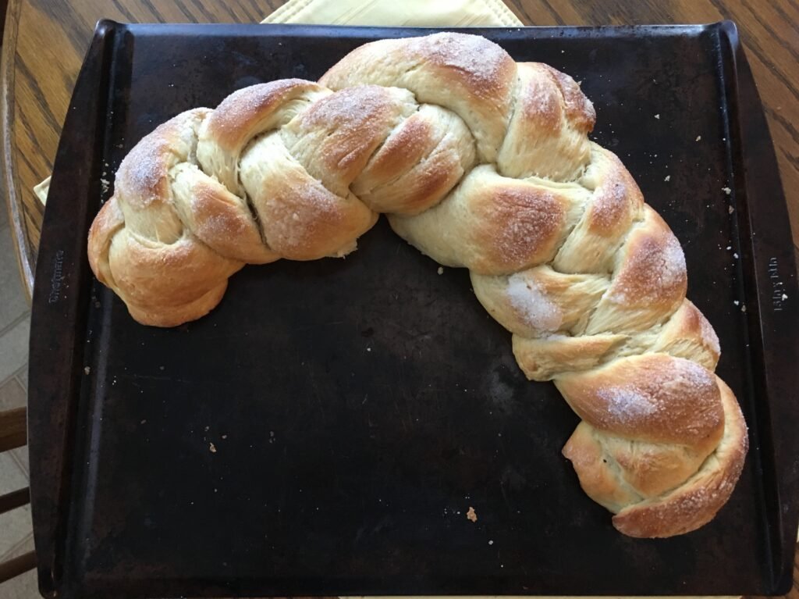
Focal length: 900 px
Query: What distance separates the surface at (218, 497) from the braided bread loaf at (467, 211)? (in centimeters) Just the number.
Result: 22.4
Query: Depth reading at the braided bread loaf? (in centimeters) Just the number.
Result: 48.6
Query: Please verify whether the lens is less than 22 centimeters from the surface at (239, 392). Write 1 for yes and 0 for no.
Result: 0
Query: The surface at (218, 497) is how far from the camera? (in centimeters) Just the number.
Result: 53.3
Query: Taking depth into account, what's the distance between the surface at (257, 497) and the surface at (339, 43)? (in centimeters) Just the number.
Result: 28.6
